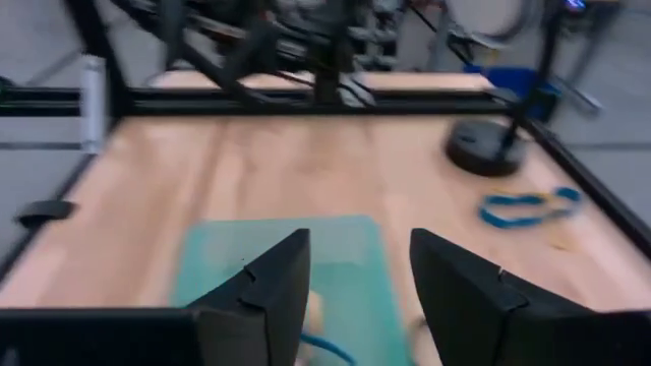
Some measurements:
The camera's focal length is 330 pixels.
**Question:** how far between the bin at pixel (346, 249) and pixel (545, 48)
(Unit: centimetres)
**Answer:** Just about 36.4 cm.

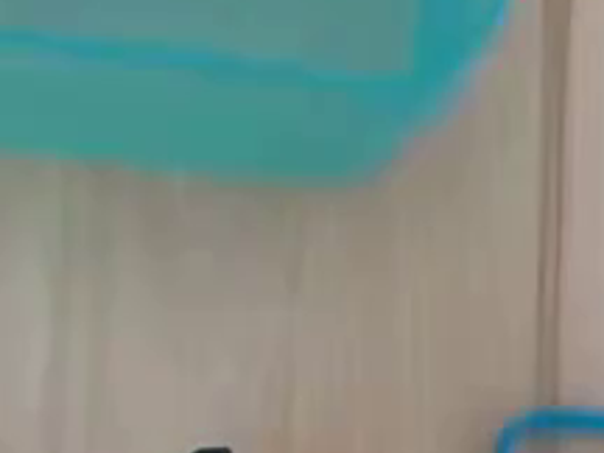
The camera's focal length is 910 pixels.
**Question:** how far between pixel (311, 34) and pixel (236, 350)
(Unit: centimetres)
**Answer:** Just about 6.5 cm.

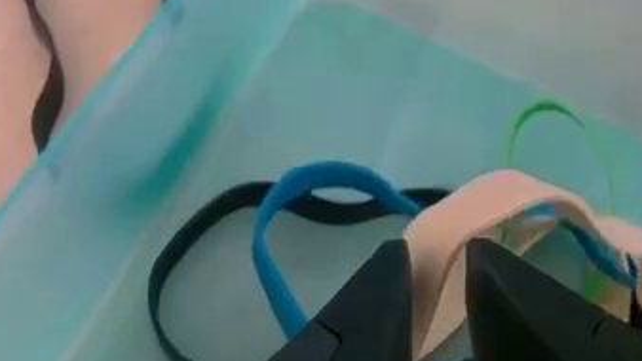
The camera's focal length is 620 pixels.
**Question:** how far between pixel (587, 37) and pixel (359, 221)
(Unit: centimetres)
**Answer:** Just about 11.0 cm.

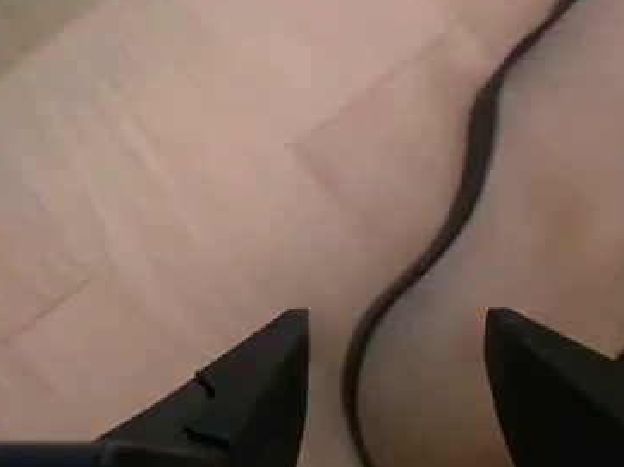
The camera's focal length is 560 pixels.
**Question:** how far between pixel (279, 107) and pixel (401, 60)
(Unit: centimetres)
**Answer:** Just about 2.8 cm.

